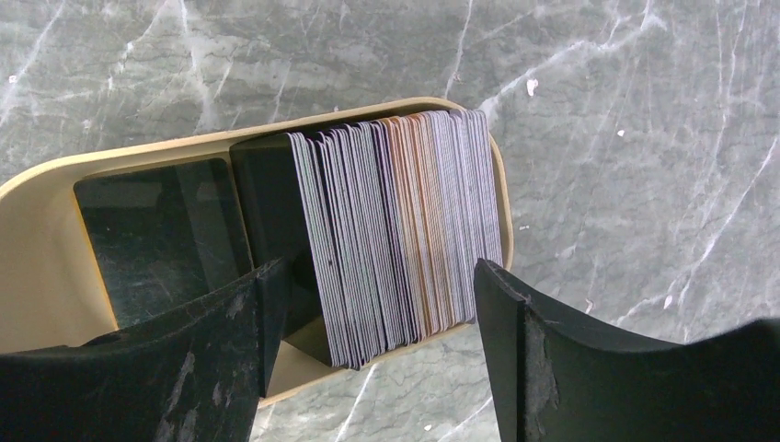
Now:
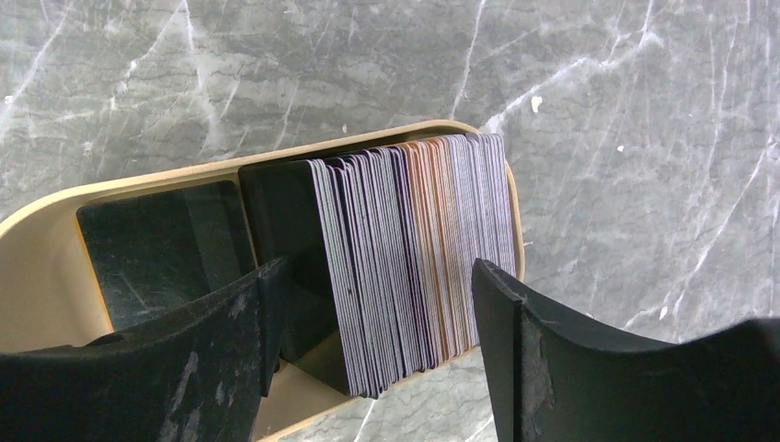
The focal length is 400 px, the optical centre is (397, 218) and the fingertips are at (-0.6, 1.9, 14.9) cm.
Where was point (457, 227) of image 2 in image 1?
[440, 203]
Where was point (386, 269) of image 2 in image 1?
[368, 244]
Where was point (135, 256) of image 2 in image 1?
[130, 229]
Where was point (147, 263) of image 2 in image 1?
[141, 237]
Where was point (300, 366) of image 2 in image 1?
[288, 341]
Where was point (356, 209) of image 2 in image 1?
[336, 181]
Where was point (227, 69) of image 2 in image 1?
[220, 51]
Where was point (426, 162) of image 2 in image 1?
[407, 137]
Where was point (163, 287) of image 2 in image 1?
[156, 260]
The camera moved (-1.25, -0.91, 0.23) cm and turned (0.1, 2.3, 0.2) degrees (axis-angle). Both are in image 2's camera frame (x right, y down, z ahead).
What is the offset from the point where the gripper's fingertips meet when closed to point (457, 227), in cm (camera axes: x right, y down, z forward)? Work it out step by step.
Match in image 1: (440, 203)
Lens distortion: small
Corrected for the turn = (440, 203) rotated by (-0.1, -2.3, -0.2) degrees = (424, 204)
Parallax in x = 424 - 457 = -33 px
Pixels from centre = 424 - 397 = 27 px
Depth = (focal length * move right - pixels from centre * move ahead) / parallax = (400 * (-1.25) - 27 * 0.23) / (-33) = (-500 - 6.21) / (-33) = -506.21 / (-33) = 15.3 cm
Right of the camera = (x - centre x) * depth / focal length = (457 - 397) * 15.3 / 400 = 2.3 cm
Down from the camera = (y - centre y) * depth / focal length = (227 - 218) * 15.3 / 400 = 0.3 cm
Offset = (right, down, depth) - fingertips = (2.3, 0.3, 15.3) - (-0.6, 1.9, 14.9) = (2.9, -1.6, 0.4) cm
If I closed now, would that point be between the fingertips? maybe
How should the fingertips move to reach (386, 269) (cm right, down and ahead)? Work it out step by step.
Match in image 1: (368, 244)
Lens distortion: small
Corrected for the turn = (368, 244) rotated by (-0.1, -2.3, -0.2) degrees = (352, 245)
Parallax in x = 352 - 386 = -34 px
Pixels from centre = 352 - 397 = -45 px
Depth = (focal length * move right - pixels from centre * move ahead) / parallax = (400 * (-1.25) - (-45) * 0.23) / (-34) = (-500 - (-10.35)) / (-34) = -489.65 / (-34) = 14.4 cm
Right of the camera = (x - centre x) * depth / focal length = (386 - 397) * 14.4 / 400 = -0.4 cm
Down from the camera = (y - centre y) * depth / focal length = (269 - 218) * 14.4 / 400 = 1.8 cm
Offset = (right, down, depth) - fingertips = (-0.4, 1.8, 14.4) - (-0.6, 1.9, 14.9) = (0.2, -0.1, -0.5) cm
If I closed now, would that point be between the fingertips? yes
